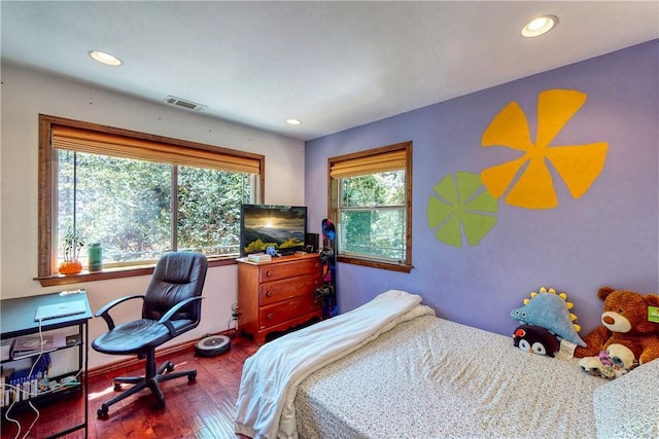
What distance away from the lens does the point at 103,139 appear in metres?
2.34

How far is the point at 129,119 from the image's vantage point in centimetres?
245

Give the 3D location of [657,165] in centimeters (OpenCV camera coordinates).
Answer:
(196, -33, 162)

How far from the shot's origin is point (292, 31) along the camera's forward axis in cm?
156

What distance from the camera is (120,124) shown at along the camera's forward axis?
7.91ft

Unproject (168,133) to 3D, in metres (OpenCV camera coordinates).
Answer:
(-1.60, -0.86, 2.69)

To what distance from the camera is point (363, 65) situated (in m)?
1.92

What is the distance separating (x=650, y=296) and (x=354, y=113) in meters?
2.56

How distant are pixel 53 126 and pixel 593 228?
4046 mm

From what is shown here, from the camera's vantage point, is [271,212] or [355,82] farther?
[271,212]

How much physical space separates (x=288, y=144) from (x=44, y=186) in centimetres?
243

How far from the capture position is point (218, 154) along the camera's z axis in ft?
9.96

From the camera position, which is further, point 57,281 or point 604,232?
point 57,281

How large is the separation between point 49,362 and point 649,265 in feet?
13.4

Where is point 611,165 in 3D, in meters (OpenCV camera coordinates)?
(1.83, -0.35, 1.75)

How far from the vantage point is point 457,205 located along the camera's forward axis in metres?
2.41

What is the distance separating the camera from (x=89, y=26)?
60.2 inches

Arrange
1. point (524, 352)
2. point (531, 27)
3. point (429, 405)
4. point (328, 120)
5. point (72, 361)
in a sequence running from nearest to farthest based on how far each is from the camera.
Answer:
point (429, 405) → point (531, 27) → point (524, 352) → point (72, 361) → point (328, 120)

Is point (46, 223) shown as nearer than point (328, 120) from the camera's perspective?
Yes

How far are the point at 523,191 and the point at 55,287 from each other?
12.2 ft

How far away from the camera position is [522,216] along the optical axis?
6.84 ft

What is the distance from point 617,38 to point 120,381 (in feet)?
13.4

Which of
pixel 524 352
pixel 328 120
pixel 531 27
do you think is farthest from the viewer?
pixel 328 120
